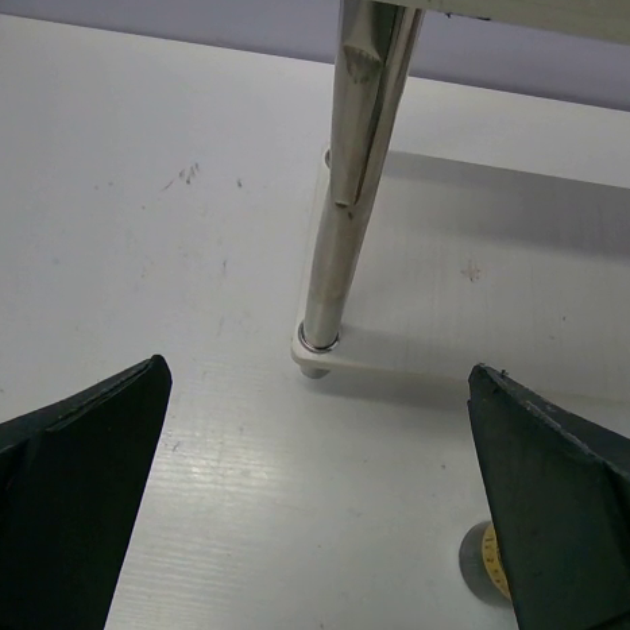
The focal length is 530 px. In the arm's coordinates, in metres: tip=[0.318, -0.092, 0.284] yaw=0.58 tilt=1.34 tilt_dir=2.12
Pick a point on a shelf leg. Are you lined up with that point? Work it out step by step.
Shelf leg: pixel (377, 31)
Where the gripper would land, going straight down: (283, 494)
Offset right in the image ≈ 0.009 m
Offset up in the image ≈ 0.085 m
Image right, in the arm's axes = (cos(yaw), sin(yaw)) = (cos(0.58), sin(0.58)) = (0.836, 0.548)
Image up, in the arm's axes = (-sin(yaw), cos(yaw)) = (-0.548, 0.836)
Move = offset right × image right + offset up × image up = 0.009 × (0.836, 0.548) + 0.085 × (-0.548, 0.836) = (-0.039, 0.076) m
Target = tip + move = (0.318, -0.092) + (-0.039, 0.076) = (0.279, -0.016) m
Distance to move = √((-0.039)² + 0.076²) = 0.085 m
Lined up (within 0.02 m)? 0.085 ≥ 0.02, so no
